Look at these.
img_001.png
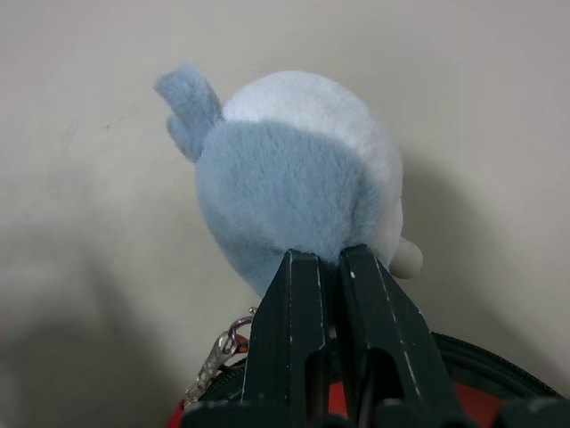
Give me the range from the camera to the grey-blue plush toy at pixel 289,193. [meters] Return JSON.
{"estimate_m": 0.088}
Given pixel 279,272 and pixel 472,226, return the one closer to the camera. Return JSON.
{"estimate": "pixel 279,272"}
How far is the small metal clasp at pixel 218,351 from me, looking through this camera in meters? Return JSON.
{"estimate_m": 0.142}
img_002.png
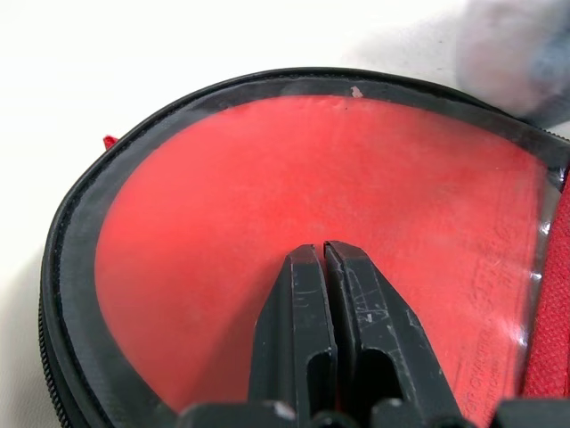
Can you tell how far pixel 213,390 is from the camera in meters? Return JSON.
{"estimate_m": 0.084}
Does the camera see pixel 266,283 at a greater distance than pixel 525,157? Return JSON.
{"estimate": false}
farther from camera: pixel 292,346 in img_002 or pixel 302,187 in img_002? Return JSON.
{"estimate": "pixel 302,187 in img_002"}
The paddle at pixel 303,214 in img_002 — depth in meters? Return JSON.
{"estimate_m": 0.120}
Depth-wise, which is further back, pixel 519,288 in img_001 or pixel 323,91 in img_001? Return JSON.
{"estimate": "pixel 519,288 in img_001"}
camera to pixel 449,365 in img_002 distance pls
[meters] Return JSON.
{"estimate_m": 0.086}
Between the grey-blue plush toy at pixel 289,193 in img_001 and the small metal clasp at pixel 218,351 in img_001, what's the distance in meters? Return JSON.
{"estimate_m": 0.085}
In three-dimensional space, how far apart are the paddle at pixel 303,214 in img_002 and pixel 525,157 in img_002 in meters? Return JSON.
{"estimate_m": 0.097}
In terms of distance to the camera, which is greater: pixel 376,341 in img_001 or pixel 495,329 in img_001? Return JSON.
{"estimate": "pixel 495,329 in img_001"}
